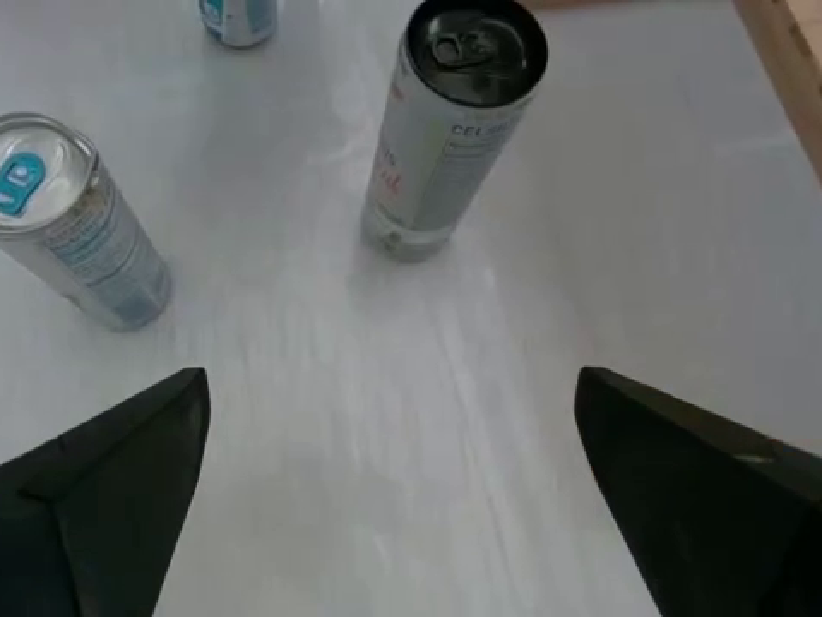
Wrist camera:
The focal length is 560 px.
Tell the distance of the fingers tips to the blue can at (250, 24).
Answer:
32.7 cm
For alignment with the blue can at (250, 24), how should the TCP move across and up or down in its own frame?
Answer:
left 7.0 cm, up 10.2 cm
